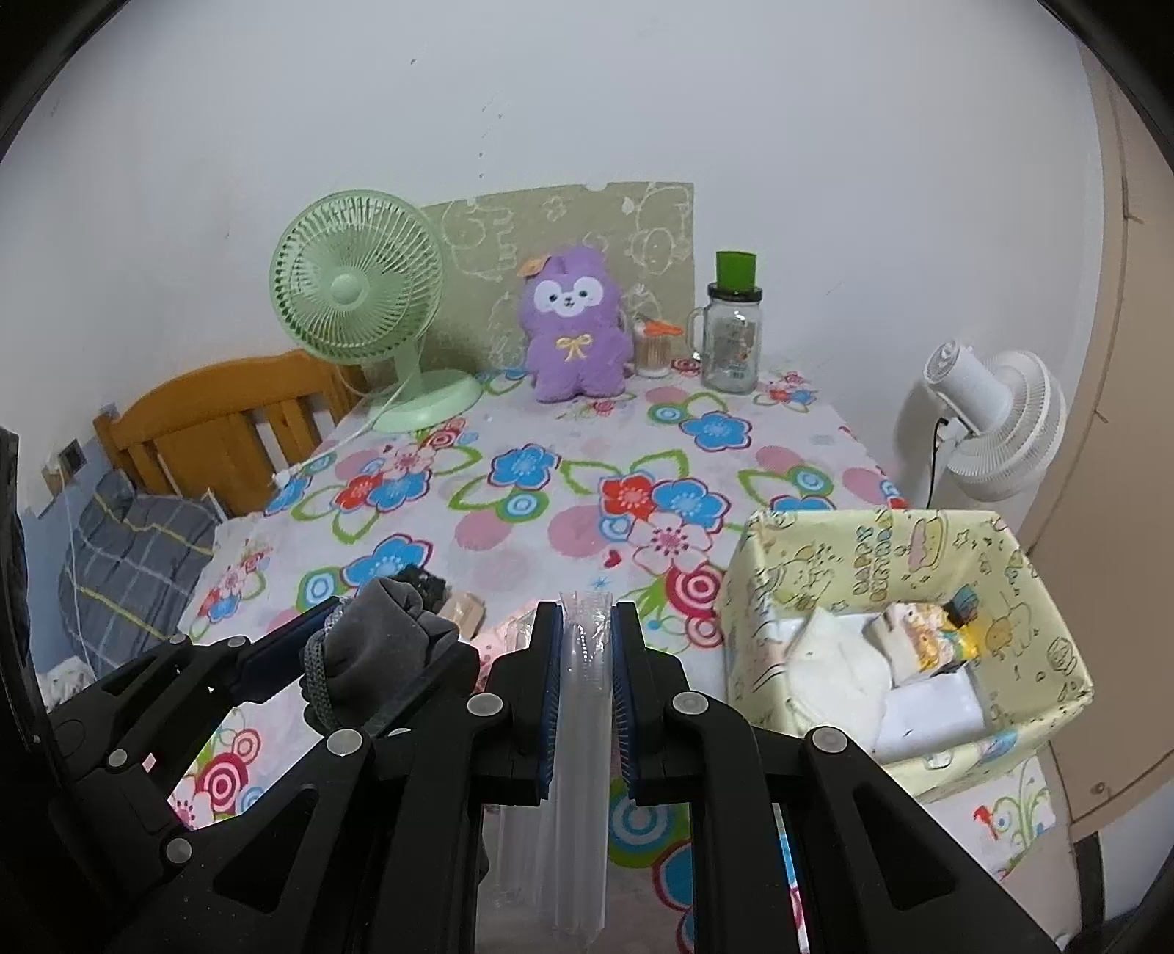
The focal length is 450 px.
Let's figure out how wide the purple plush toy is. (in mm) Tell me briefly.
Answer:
roughly 133 mm
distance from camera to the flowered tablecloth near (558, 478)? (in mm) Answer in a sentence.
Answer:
That's 452 mm.
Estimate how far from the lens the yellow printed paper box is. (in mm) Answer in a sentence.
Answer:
The camera is 232 mm from the yellow printed paper box.
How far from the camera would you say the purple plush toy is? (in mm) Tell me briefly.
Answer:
548 mm or so.
